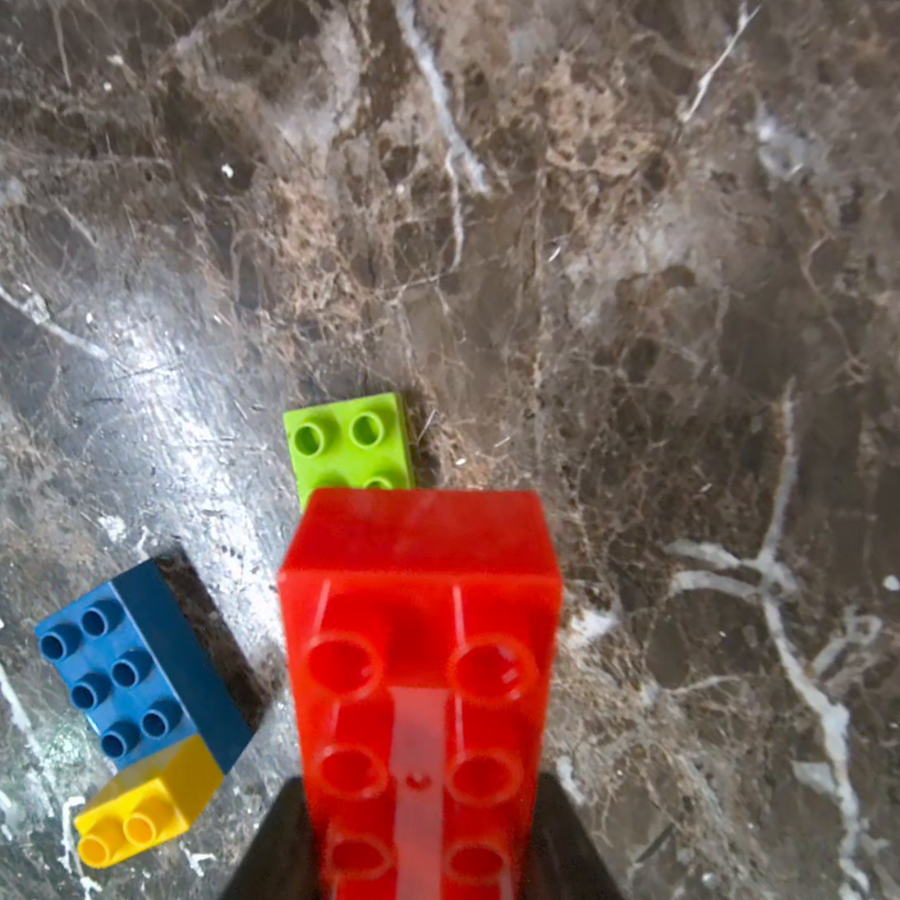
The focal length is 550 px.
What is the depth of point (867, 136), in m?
0.128
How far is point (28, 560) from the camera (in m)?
0.183
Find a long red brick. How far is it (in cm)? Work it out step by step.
Location: (420, 682)
Endpoints: (296, 714), (544, 720)
Apparent size = sqrt((544 - 296)**2 + (720 - 714)**2) = 248 px
True size ~ 3.1 cm
Distance from the camera = focal length * true size / apparent size = 550 * 3.1 / 248 = 6.9 cm
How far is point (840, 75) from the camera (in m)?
0.126
